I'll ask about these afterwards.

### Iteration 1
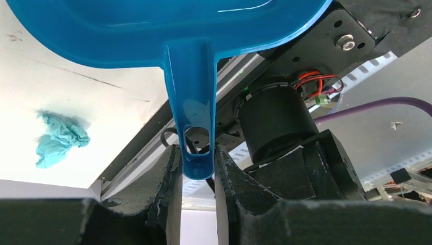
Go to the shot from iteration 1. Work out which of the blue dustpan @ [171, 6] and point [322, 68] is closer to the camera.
the blue dustpan @ [171, 6]

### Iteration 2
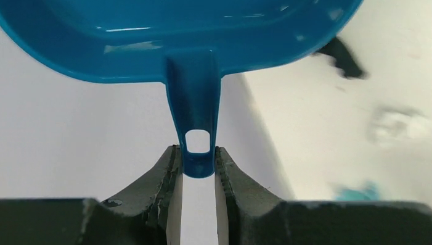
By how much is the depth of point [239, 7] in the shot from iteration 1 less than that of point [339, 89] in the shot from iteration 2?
31.6 cm
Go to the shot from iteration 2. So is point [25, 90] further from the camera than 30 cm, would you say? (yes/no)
yes

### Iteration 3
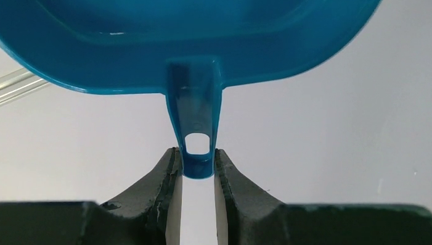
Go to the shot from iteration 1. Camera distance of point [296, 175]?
about 18.5 cm
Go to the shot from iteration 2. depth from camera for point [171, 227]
about 10.5 cm
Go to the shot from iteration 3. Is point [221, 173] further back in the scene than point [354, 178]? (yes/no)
no
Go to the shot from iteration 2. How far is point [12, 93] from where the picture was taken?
about 37.1 cm
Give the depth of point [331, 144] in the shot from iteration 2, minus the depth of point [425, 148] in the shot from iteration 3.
7.5 cm
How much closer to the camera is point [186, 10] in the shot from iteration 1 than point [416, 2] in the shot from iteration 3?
28.3 cm
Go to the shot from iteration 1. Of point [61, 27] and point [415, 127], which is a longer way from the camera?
point [415, 127]
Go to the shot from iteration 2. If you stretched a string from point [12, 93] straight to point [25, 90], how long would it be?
about 1.6 cm
